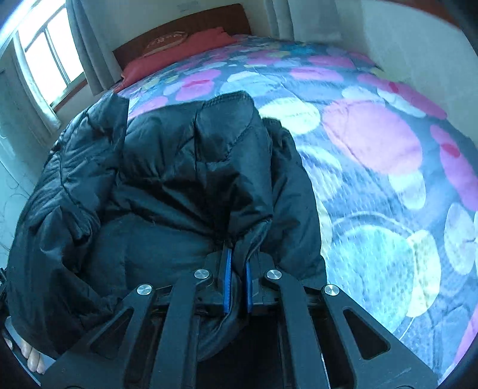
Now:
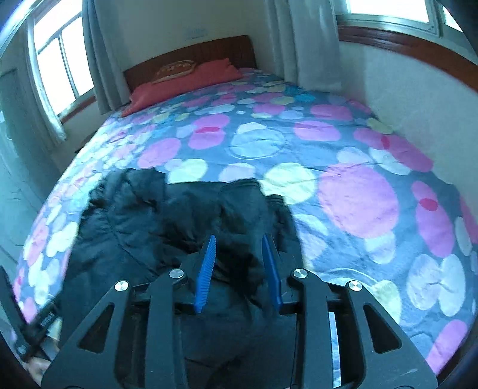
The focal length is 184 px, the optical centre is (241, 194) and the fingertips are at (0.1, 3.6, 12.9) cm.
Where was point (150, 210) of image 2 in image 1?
[106, 140]
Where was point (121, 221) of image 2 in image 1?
[71, 156]
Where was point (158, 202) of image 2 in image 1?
[115, 129]
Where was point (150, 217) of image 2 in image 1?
[103, 147]
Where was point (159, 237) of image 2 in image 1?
[113, 172]
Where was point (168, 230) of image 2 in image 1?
[128, 166]
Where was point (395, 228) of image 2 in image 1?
[422, 168]
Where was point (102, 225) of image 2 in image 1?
[52, 166]
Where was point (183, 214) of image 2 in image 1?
[147, 143]
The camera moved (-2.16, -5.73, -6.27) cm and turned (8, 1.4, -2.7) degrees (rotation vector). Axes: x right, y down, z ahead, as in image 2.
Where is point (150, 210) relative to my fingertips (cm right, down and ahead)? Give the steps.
Same point in image 1: (106, 140)
Lens distortion: too large to triangulate
Depth ≈ 20.3 cm
Right of the camera ≈ -10.9 cm
Down from the camera ≈ 2.0 cm
From the fingertips = (right, down, depth) − fingertips = (-10.9, 2.0, 20.3) − (0.1, 3.6, 12.9) = (-11.0, -1.6, 7.4) cm
Between the fingers? no
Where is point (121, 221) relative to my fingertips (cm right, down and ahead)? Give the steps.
Same point in image 1: (71, 156)
Lens distortion: too large to triangulate
Depth ≈ 18.8 cm
Right of the camera ≈ -14.5 cm
Down from the camera ≈ 3.4 cm
From the fingertips = (right, down, depth) − fingertips = (-14.5, 3.4, 18.8) − (0.1, 3.6, 12.9) = (-14.6, -0.2, 5.9) cm
Between the fingers? no
